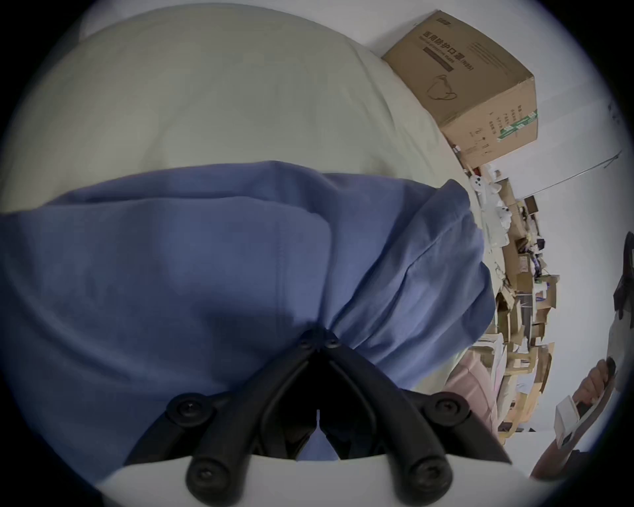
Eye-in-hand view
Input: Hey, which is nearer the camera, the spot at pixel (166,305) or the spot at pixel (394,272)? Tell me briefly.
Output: It's the spot at pixel (166,305).
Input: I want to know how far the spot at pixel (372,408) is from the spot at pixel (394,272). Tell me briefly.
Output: About 9 cm.
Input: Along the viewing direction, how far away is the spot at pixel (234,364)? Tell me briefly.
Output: Roughly 8 cm.
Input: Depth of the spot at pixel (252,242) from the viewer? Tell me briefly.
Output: Close to 9 cm.
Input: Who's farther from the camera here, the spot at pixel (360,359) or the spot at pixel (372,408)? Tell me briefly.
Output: The spot at pixel (360,359) is farther.
